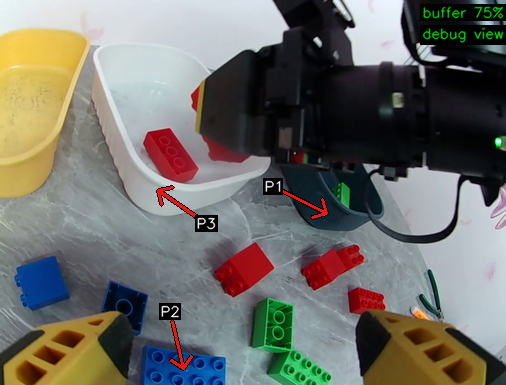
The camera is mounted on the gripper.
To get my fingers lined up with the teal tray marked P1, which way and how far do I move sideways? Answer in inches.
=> Approximately 4.1 inches right.
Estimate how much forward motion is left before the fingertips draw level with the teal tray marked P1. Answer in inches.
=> Close to 9.1 inches.
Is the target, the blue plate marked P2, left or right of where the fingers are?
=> That's left.
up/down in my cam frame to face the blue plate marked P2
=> Nudge it down.
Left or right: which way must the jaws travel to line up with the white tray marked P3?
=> Left.
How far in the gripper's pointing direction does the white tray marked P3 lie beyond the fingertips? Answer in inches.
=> About 5.0 inches.
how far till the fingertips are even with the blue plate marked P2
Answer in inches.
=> The blue plate marked P2: 1.1 inches.
